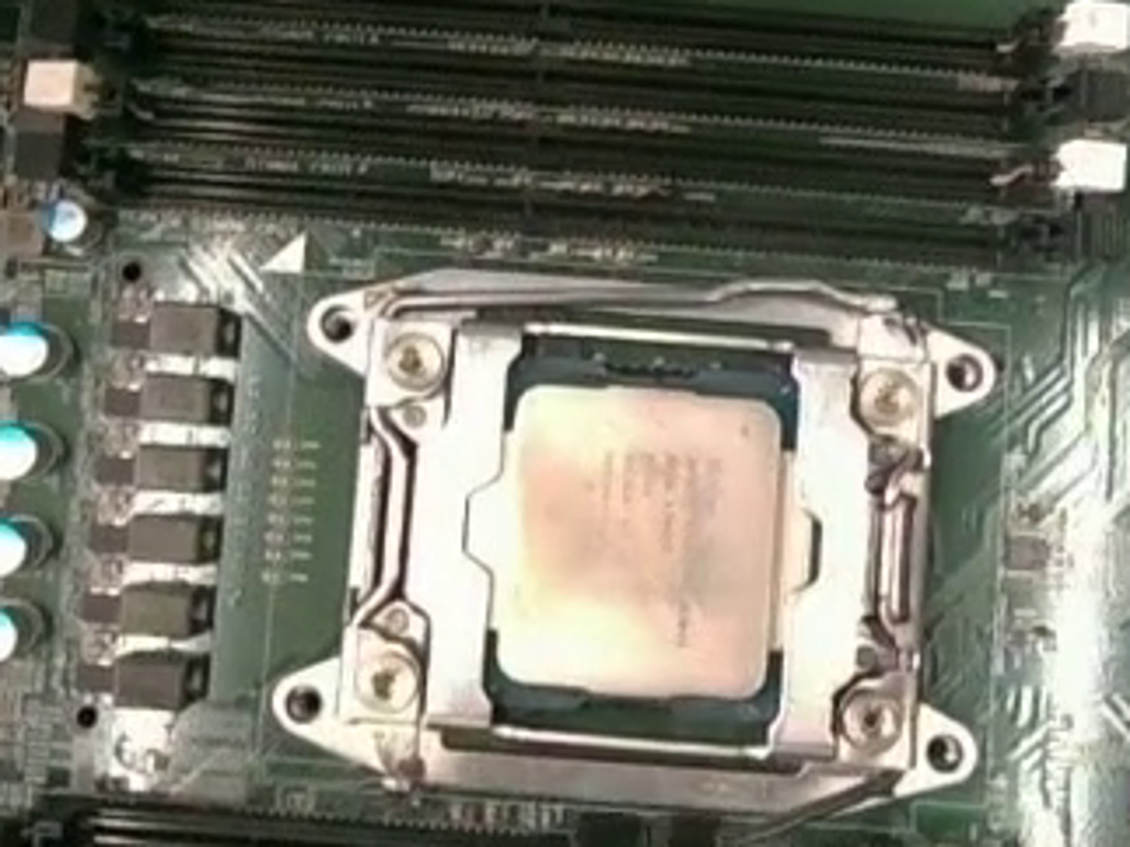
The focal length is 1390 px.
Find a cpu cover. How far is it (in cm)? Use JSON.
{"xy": [418, 509], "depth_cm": 20.1}
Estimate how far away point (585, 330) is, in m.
0.203
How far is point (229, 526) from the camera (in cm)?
20.5
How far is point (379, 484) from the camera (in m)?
0.203
